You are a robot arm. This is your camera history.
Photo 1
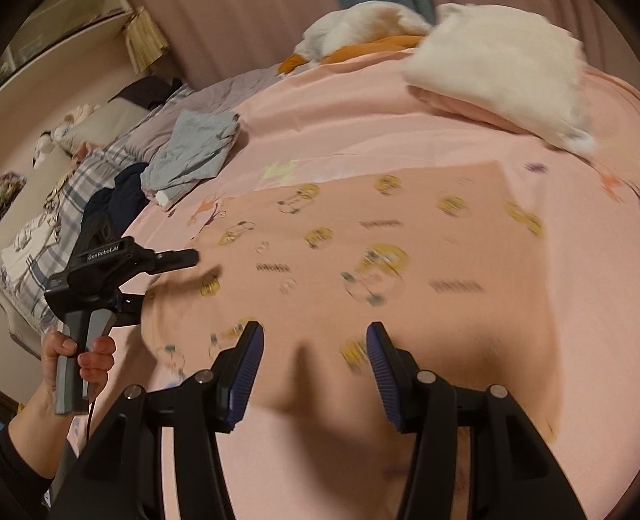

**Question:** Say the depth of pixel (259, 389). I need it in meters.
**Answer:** about 0.159 meters

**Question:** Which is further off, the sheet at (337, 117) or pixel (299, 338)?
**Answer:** the sheet at (337, 117)

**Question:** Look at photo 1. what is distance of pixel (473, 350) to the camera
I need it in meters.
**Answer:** about 0.122 meters

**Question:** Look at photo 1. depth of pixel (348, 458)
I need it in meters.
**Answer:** about 0.112 meters

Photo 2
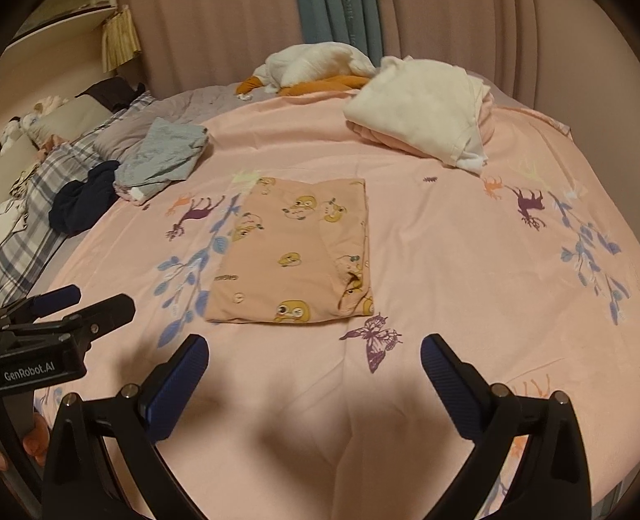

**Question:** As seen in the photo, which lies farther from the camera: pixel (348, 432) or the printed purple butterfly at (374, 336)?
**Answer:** the printed purple butterfly at (374, 336)

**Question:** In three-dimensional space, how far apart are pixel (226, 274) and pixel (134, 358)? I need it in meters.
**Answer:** about 0.168 meters

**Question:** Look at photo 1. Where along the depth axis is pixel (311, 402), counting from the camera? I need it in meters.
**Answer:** about 0.140 meters

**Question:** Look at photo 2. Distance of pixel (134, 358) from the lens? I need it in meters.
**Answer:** about 0.236 meters

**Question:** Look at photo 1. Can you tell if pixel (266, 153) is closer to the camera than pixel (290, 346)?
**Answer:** nope

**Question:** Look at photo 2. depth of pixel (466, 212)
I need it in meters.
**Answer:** about 0.326 meters

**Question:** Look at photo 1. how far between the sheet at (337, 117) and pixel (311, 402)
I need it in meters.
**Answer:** about 0.440 meters

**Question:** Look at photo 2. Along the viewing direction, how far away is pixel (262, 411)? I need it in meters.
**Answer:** about 0.193 meters

